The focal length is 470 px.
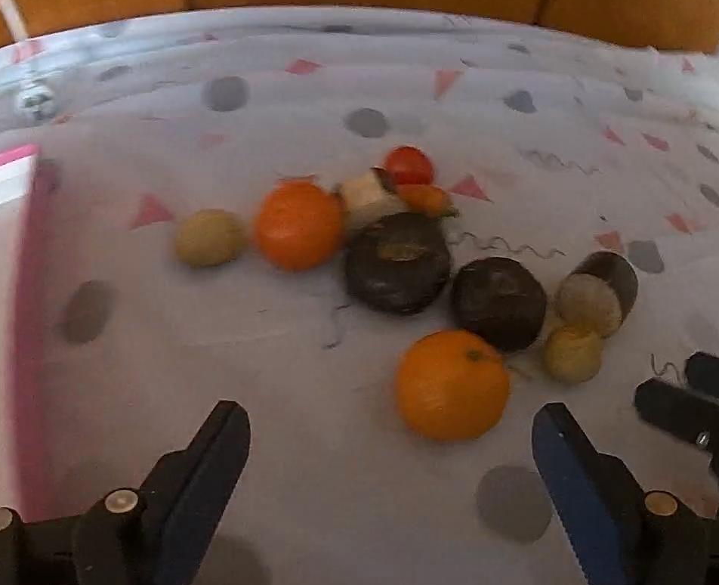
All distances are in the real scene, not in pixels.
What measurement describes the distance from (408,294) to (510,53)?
36.7 centimetres

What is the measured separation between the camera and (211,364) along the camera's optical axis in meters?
0.174

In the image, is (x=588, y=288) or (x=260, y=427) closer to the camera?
(x=260, y=427)

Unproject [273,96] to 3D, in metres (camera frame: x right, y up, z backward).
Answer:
(-0.061, 0.135, -0.297)

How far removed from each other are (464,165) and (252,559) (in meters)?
0.256

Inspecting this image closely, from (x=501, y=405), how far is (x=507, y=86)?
287 millimetres

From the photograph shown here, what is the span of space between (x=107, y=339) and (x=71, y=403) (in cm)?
3.2

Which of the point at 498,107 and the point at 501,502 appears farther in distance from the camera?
the point at 498,107

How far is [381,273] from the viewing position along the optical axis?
0.192 m

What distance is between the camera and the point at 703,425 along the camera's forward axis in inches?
4.93

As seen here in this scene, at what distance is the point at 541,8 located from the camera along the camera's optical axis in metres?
0.446

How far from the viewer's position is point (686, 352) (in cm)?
20.5

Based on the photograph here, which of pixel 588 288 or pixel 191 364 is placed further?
pixel 588 288

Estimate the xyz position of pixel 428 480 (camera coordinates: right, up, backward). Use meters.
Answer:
(0.024, -0.067, -0.154)

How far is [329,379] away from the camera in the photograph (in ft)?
0.583

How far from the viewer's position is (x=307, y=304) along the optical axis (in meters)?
0.200

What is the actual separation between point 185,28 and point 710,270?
1.576 feet

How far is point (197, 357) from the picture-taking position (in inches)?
6.88

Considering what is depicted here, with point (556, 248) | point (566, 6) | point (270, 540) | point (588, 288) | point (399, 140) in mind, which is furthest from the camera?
point (566, 6)

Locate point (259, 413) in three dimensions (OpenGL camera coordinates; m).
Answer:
(-0.037, -0.044, -0.164)

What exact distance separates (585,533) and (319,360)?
0.415ft

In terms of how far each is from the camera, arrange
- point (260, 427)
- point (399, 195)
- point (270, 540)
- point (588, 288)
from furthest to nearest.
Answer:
point (399, 195) → point (588, 288) → point (260, 427) → point (270, 540)

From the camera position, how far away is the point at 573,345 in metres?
0.178
